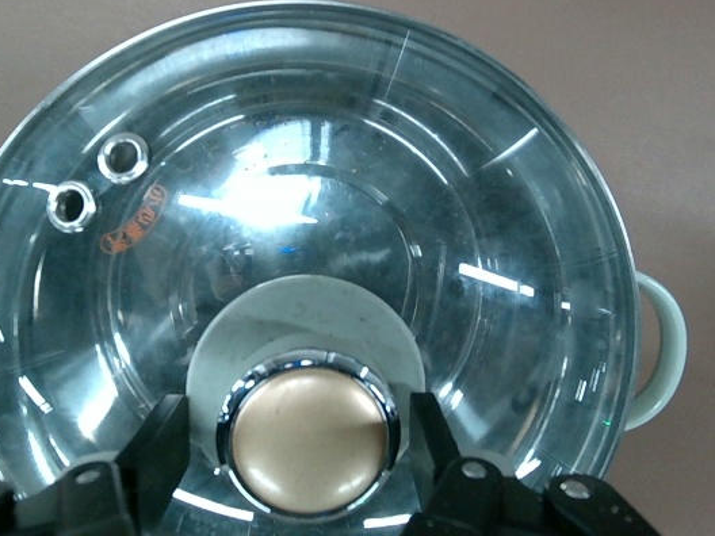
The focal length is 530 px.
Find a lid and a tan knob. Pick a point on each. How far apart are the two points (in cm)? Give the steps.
Lid: pixel (253, 144), depth ~ 20.3 cm
Tan knob: pixel (310, 431), depth ~ 12.9 cm
Difference across the image ~ 8.5 cm
Depth difference = 20.3 - 12.9 = 7.4 cm
Distance = sqrt(difference across the image**2 + depth difference**2) = sqrt(8.5**2 + 7.4**2) = 11.3 cm
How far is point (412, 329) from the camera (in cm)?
23.2
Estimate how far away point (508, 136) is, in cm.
19.7
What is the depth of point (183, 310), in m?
0.21
